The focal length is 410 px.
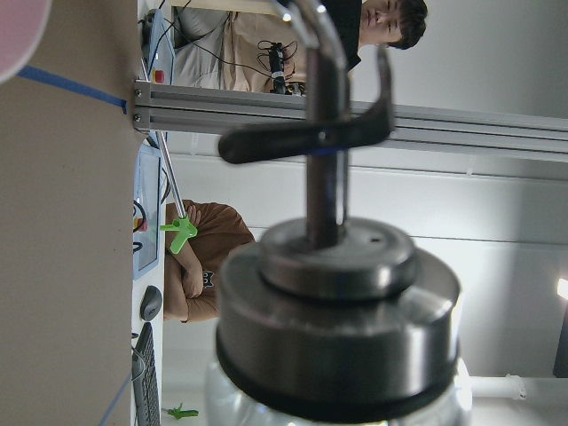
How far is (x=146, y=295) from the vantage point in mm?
1088

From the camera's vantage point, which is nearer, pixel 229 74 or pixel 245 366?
pixel 245 366

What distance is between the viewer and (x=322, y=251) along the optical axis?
16.3 cm

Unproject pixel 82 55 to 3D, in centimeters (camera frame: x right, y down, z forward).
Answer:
(-19.6, -15.1, 39.6)

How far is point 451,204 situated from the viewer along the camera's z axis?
2.586 meters

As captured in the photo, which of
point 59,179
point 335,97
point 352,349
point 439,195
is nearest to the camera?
point 352,349

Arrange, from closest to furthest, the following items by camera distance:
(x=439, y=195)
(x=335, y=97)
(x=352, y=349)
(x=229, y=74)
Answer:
(x=352, y=349) < (x=335, y=97) < (x=229, y=74) < (x=439, y=195)

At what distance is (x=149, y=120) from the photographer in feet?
1.806

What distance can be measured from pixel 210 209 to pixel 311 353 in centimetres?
154.6

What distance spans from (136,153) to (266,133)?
0.471 m

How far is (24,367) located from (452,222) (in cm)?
261.0

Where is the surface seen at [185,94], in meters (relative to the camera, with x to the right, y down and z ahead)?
(-0.134, -0.157, 0.549)

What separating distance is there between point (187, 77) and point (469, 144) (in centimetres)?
114.2

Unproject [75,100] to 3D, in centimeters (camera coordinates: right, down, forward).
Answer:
(-19.9, -10.5, 38.9)

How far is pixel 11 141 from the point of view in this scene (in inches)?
11.50

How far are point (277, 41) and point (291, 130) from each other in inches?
62.75

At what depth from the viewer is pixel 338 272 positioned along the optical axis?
0.149 m

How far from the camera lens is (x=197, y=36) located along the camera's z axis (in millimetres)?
1478

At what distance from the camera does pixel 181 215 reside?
3.616 ft

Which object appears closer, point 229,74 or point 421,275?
point 421,275

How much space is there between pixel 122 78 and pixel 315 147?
436 mm

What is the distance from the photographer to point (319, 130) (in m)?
0.155

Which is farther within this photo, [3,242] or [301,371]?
[3,242]
